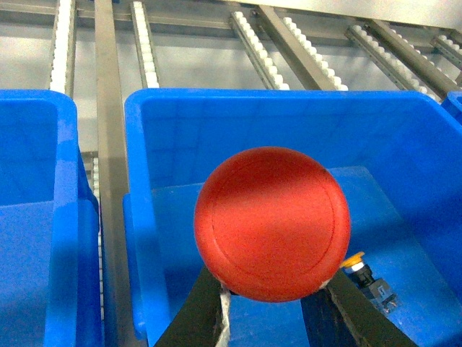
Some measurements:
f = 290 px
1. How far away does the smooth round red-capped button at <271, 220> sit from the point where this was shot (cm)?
6.7
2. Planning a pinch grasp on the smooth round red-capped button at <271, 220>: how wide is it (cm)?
3.6
